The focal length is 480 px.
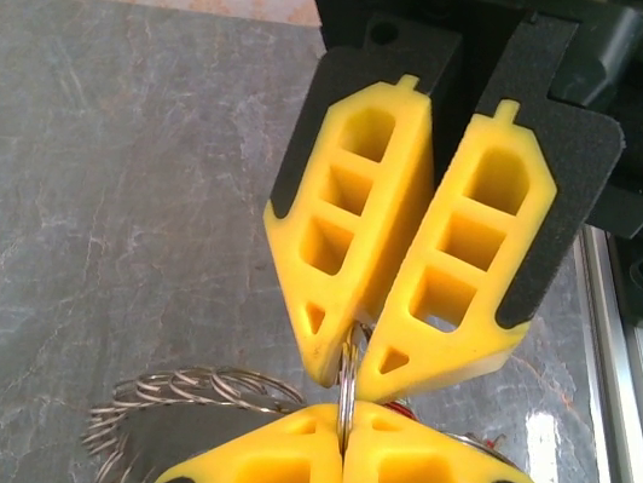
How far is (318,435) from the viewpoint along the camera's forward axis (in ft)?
0.249

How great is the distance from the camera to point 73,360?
11.95 inches

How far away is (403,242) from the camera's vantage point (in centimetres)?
10.9

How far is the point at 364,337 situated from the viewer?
10.8 centimetres

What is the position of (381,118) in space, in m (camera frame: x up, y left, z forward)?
(0.025, -0.012, 0.097)

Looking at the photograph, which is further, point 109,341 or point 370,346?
point 109,341

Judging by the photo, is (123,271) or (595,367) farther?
(123,271)

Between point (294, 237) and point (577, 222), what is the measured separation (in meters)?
0.053

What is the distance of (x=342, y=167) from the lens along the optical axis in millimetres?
97

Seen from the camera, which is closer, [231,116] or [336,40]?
[336,40]

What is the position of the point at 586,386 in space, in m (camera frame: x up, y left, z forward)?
(-0.091, -0.167, 0.290)

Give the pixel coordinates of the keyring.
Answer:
[348, 377]

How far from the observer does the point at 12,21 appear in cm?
58.2

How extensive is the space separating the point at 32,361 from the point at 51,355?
1.2 centimetres

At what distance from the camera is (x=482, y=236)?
0.292 feet

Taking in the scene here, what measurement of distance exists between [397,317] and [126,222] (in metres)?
0.334

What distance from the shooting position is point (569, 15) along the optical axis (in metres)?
0.085
